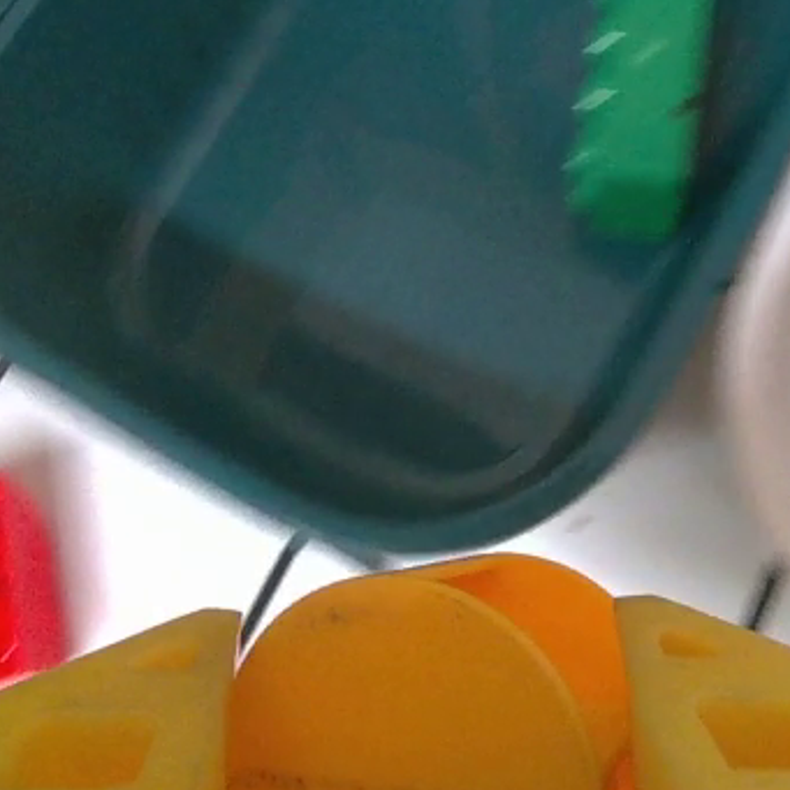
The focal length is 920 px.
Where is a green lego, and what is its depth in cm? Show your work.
Position in the image: (645, 91)
Edges: (582, 78), (699, 97)
Apparent size = √((699 − 582)² + (97 − 78)²) = 119 px
Actual size ≈ 2.7 cm
Depth = focal length × actual size / apparent size = 920 × 2.7 / 119 = 20.9 cm
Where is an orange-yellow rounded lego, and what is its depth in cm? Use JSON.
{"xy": [427, 682], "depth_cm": 7.8}
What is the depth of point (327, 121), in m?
0.254
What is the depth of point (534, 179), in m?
0.236
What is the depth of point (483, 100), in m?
0.247
